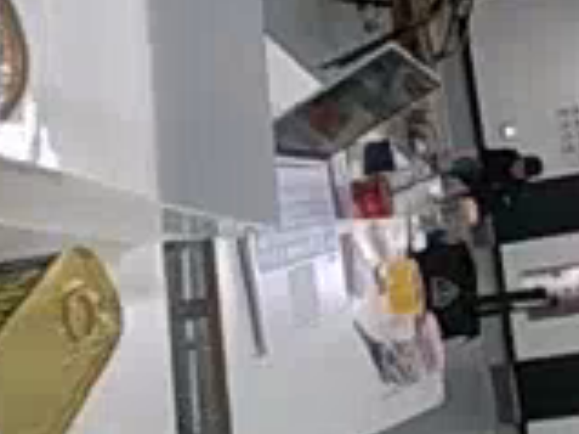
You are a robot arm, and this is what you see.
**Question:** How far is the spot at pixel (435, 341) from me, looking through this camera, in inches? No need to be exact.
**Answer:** Roughly 68 inches.

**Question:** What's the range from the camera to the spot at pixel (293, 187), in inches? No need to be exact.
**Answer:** I'd say 44 inches.

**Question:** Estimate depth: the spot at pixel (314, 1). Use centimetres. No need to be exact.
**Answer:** Its depth is about 396 centimetres.

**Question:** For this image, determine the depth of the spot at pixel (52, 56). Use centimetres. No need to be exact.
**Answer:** The depth is 47 centimetres.

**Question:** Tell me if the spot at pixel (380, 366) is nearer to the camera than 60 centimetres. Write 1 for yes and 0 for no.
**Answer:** 0

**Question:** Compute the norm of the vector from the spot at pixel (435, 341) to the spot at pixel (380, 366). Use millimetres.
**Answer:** Roughly 400 millimetres.

